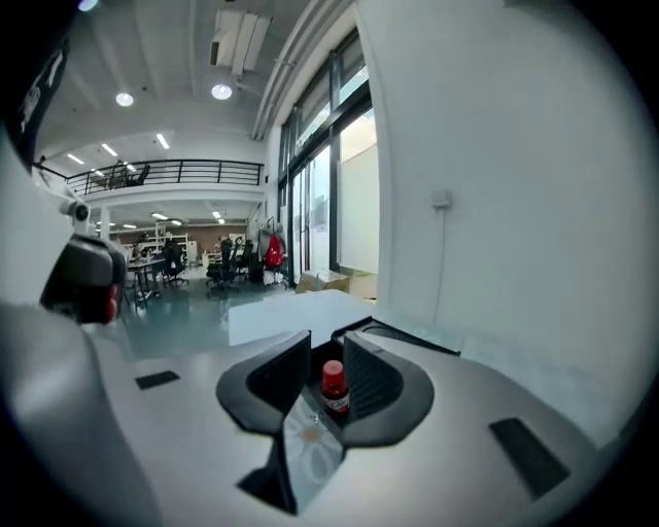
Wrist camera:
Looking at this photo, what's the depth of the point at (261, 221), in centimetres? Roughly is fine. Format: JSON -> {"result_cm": 471}
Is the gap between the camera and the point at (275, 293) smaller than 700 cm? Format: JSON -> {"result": true}
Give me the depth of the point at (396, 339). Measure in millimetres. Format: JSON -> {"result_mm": 321}
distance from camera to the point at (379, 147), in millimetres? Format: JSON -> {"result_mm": 883}
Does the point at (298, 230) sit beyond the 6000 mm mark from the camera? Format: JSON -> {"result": false}
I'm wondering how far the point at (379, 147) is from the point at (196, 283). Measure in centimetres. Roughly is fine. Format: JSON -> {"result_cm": 486}
